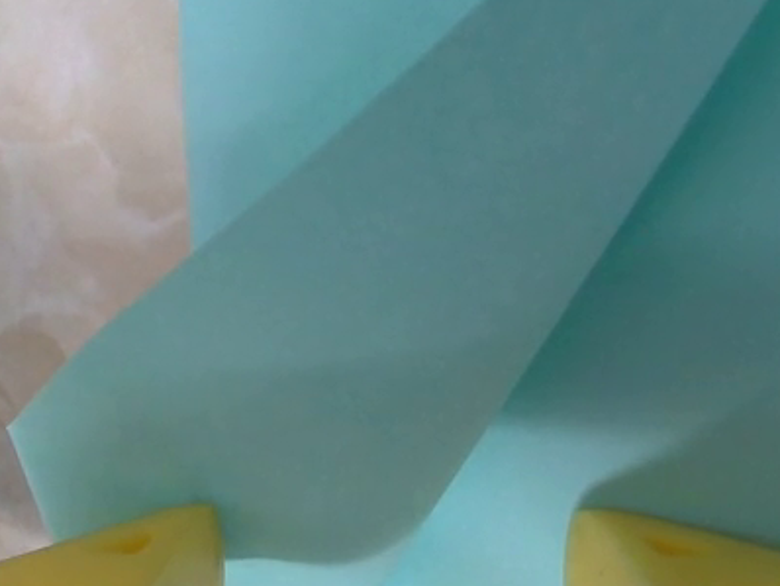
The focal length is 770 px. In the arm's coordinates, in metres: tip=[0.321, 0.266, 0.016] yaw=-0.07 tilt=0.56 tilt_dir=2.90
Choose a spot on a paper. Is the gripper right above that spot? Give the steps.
Paper: pixel (308, 379)
Going straight down, the gripper lands at: (409, 534)
Gap right in the image ≈ -0.009 m
Gap up in the image ≈ 0.022 m
Image right, in the arm's axes = (cos(yaw), sin(yaw)) = (cos(-0.07), sin(-0.07)) = (0.998, -0.070)
Image up, in the arm's axes = (-sin(yaw), cos(yaw)) = (0.070, 0.998)
Move = gap right · image right + gap up · image up = -0.009 · (0.998, -0.070) + 0.022 · (0.070, 0.998) = (-0.007, 0.023) m
New position = tip + move = (0.321, 0.266) + (-0.007, 0.023) = (0.314, 0.289) m
Length of the move = √((-0.007)² + 0.023²) = 0.024 m
Lined up (within 0.02 m)? 0.024 ≥ 0.02, so no
